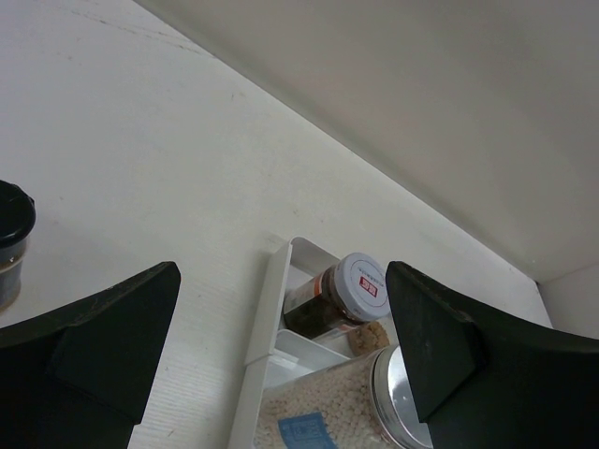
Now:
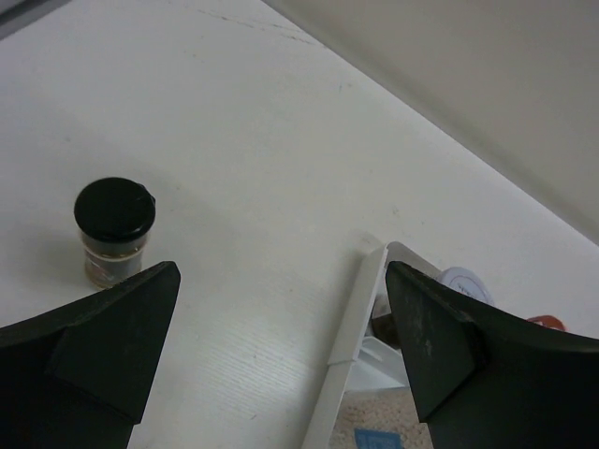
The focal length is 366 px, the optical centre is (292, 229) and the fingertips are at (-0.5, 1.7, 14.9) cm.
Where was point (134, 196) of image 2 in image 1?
[6, 198]
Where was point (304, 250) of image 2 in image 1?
[209, 254]
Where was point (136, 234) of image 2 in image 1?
[10, 240]
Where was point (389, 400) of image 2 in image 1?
[308, 384]
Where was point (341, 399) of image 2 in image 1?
[261, 396]
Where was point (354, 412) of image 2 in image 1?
[276, 405]
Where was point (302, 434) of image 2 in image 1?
[226, 440]
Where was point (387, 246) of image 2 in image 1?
[291, 242]
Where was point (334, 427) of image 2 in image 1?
[257, 425]
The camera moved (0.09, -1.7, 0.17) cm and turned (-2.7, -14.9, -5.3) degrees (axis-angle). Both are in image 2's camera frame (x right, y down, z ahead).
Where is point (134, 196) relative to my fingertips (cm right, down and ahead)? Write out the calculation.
Same point in image 1: (6, 198)
Lens distortion: small
Without the rotation = (6, 198) rotated by (2.7, 14.9, 5.3) degrees = (139, 167)
Shift in y = 167 - 196 = -29 px
Pixels from centre = 167 - 229 = -62 px
Depth = (focal length · move down - pixels from centre · move ahead) / shift = (366 · (-1.7) - (-62) · 0.17) / (-29) = (-622.2 - (-10.54)) / (-29) = -611.66 / (-29) = 21.1 cm
Right of the camera = (x - centre x) · depth / focal length = (134 - 292) · 21.1 / 366 = -9.1 cm
Down from the camera = (y - centre y) · depth / focal length = (196 - 229) · 21.1 / 366 = -1.9 cm
From the fingertips = (right, down, depth) - fingertips = (-9.1, -1.9, 21.1) - (-0.5, 1.7, 14.9) = (-8.6, -3.6, 6.2) cm
Between the fingers? no
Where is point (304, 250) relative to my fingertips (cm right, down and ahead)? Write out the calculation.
Same point in image 1: (209, 254)
Lens distortion: small
Without the rotation = (209, 254) rotated by (2.7, 14.9, 5.3) degrees = (304, 233)
Shift in y = 233 - 250 = -17 px
Pixels from centre = 233 - 229 = 4 px
Depth = (focal length · move down - pixels from centre · move ahead) / shift = (366 · (-1.7) - 4 · 0.17) / (-17) = (-622.2 - 0.68) / (-17) = -622.88 / (-17) = 36.6 cm
Right of the camera = (x - centre x) · depth / focal length = (304 - 292) · 36.6 / 366 = 1.2 cm
Down from the camera = (y - centre y) · depth / focal length = (250 - 229) · 36.6 / 366 = 2.1 cm
From the fingertips = (right, down, depth) - fingertips = (1.2, 2.1, 36.6) - (-0.5, 1.7, 14.9) = (1.7, 0.4, 21.7) cm
Between the fingers? no
